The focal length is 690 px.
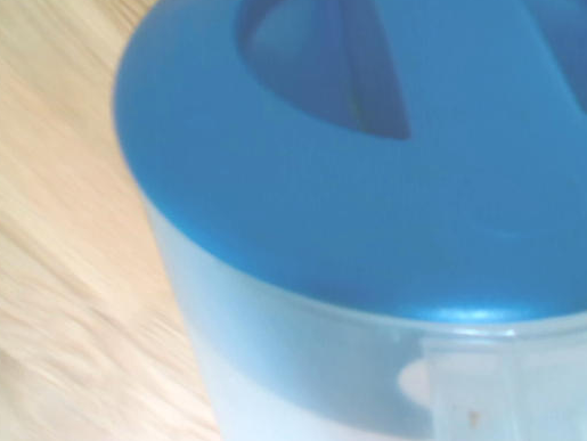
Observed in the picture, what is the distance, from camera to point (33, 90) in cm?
33.3

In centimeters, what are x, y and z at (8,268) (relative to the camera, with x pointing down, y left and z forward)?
(2.4, 14.3, 35.1)

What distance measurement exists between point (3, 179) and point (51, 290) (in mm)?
62

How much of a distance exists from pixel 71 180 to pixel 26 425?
13.5 centimetres

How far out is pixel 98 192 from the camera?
355 mm

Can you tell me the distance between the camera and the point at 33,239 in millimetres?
351

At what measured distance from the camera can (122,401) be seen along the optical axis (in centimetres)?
38.6

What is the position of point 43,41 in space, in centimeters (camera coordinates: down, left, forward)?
(-8.5, 11.9, 33.0)

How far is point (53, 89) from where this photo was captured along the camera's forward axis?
336mm

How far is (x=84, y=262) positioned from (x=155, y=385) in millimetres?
82

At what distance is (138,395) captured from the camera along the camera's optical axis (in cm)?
38.8

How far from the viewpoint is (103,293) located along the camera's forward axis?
36.8cm

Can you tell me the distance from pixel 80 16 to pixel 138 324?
162 millimetres

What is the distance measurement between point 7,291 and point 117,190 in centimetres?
7.4

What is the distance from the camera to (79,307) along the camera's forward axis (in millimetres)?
366

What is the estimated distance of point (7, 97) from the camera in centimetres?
33.1

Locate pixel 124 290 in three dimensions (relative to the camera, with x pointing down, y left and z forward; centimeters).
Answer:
(3.7, 9.0, 37.1)

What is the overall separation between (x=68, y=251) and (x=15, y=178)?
0.045 metres
